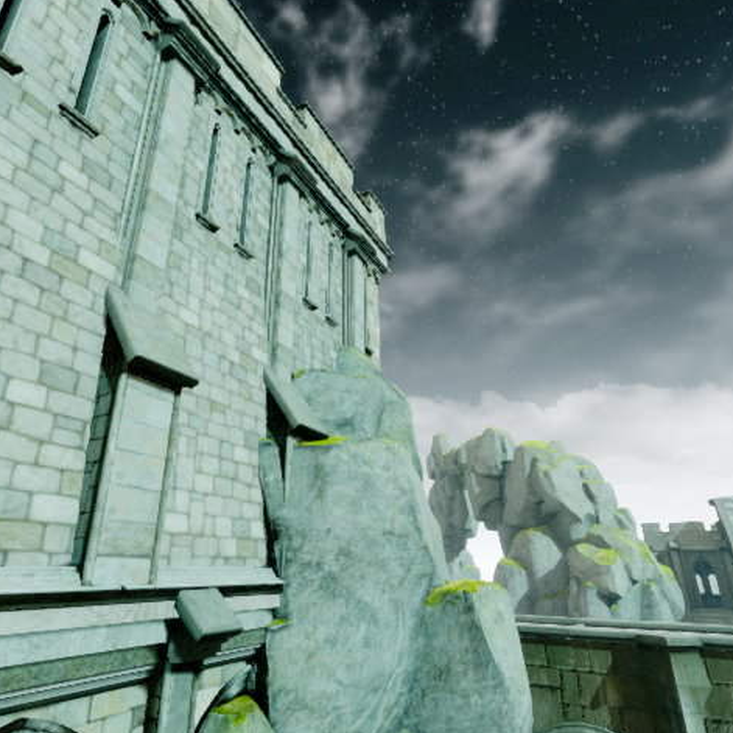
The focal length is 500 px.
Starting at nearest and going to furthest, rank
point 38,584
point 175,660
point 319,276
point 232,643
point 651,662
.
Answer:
point 38,584 → point 175,660 → point 232,643 → point 319,276 → point 651,662

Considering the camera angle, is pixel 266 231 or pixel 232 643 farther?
pixel 266 231

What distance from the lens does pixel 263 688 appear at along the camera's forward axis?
669 cm

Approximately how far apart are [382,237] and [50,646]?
13212 millimetres

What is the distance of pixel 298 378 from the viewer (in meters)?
9.47

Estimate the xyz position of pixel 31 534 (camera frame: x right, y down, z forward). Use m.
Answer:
(-3.12, 1.55, 4.46)

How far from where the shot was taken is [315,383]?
9519 mm

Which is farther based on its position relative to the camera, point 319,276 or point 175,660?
point 319,276

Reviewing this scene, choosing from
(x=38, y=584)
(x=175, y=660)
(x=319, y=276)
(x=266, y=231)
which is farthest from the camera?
(x=319, y=276)

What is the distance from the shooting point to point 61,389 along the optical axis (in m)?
5.06

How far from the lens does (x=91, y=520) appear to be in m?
4.80

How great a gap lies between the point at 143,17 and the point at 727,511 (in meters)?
53.0

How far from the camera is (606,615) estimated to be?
131ft

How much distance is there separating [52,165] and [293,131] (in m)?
6.28

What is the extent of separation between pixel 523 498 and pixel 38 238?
49.9 meters

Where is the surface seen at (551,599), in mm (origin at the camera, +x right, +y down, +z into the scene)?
(15416, 19623, 43837)

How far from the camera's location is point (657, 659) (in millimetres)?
14815

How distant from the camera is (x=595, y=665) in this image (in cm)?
1558

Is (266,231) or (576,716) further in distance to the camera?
(576,716)

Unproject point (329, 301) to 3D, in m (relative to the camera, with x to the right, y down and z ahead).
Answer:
(-0.94, -1.59, 11.88)

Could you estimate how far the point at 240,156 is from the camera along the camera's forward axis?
9.38 metres

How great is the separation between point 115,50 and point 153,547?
6.90 m

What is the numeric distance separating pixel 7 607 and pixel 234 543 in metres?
3.22
